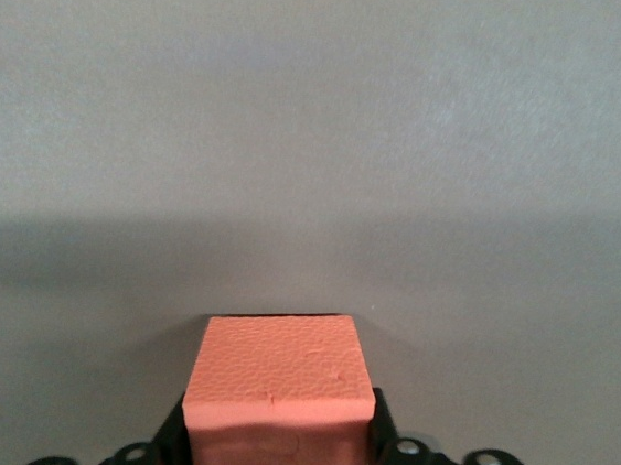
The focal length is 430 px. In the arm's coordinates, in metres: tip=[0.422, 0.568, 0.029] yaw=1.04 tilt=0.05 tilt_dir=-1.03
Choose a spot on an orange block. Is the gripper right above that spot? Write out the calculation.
Orange block: pixel (277, 388)
Where the gripper would land: (283, 407)
Gap right in the image ≈ 0.000 m
Gap up in the image ≈ 0.020 m
Image right, in the arm's axes = (cos(yaw), sin(yaw)) = (cos(1.04), sin(1.04)) = (0.506, 0.862)
Image up, in the arm's axes = (-sin(yaw), cos(yaw)) = (-0.862, 0.506)
Move = gap right × image right + gap up × image up = 0.000 × (0.506, 0.862) + 0.020 × (-0.862, 0.506) = (-0.017, 0.010) m
Goal = tip + move = (0.422, 0.568) + (-0.017, 0.010) = (0.405, 0.578) m
Distance to move = √((-0.017)² + 0.010²) = 0.01972 m
Lined up (within 0.02 m)? 0.01972 < 0.02, so yes
